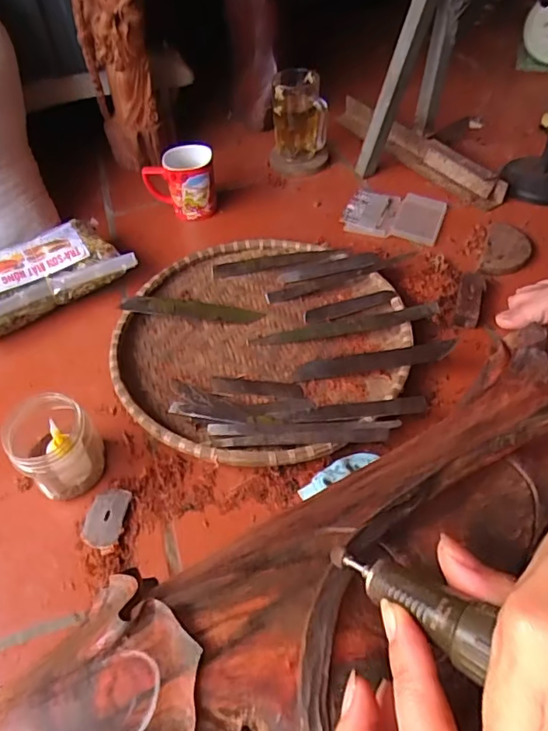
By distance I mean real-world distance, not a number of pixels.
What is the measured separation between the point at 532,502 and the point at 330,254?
1.590ft

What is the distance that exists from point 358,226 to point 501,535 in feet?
1.918

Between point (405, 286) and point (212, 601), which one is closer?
point (212, 601)

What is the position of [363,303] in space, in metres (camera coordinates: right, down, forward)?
(0.108, -0.076, 0.638)

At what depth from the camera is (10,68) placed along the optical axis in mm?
757

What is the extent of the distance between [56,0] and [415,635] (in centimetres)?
99.2

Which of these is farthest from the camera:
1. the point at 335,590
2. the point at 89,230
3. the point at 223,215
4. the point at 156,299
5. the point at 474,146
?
the point at 474,146

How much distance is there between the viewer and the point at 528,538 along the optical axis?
0.242 m

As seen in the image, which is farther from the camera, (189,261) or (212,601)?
(189,261)

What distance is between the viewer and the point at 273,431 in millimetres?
523

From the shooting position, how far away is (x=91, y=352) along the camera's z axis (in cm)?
62.3

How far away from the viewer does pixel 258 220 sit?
80.2cm

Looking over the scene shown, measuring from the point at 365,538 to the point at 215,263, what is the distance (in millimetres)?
547

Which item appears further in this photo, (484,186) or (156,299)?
(484,186)

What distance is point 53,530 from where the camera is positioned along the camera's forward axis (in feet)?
1.626

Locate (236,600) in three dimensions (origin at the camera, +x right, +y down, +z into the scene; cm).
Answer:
(-1.5, 9.3, 21.5)

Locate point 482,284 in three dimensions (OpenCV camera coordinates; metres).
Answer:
(0.253, -0.100, 0.643)

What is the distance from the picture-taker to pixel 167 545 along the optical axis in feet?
1.596

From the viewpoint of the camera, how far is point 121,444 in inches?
21.70

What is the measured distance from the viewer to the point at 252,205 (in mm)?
811

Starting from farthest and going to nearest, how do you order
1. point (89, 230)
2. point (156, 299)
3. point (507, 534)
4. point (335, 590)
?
1. point (89, 230)
2. point (156, 299)
3. point (507, 534)
4. point (335, 590)

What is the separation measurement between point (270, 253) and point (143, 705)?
0.599 metres

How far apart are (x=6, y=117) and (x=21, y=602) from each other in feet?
2.116
